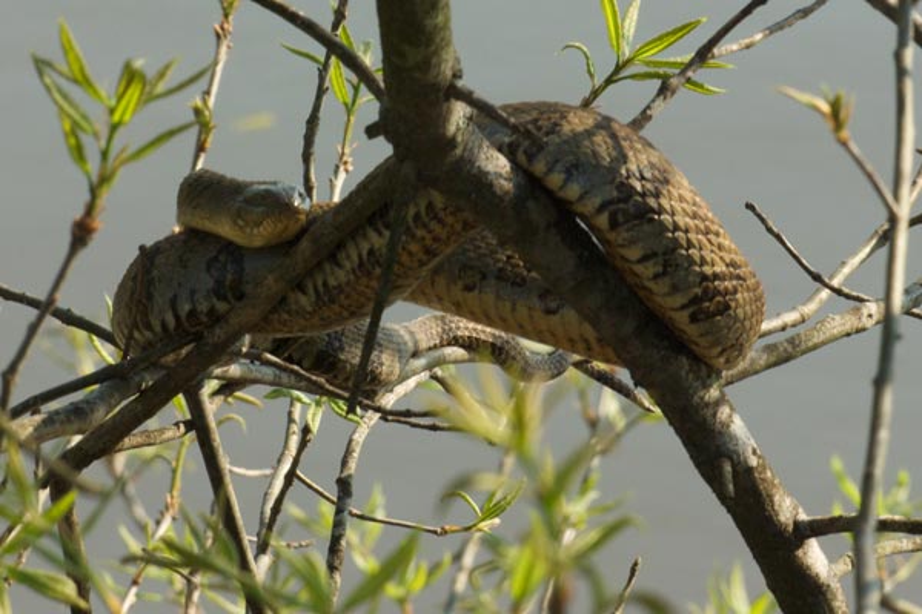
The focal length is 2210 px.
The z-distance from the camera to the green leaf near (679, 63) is 99.0 cm.
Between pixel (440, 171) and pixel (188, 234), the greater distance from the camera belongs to pixel (188, 234).
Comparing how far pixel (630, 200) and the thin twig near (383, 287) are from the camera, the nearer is the thin twig near (383, 287).
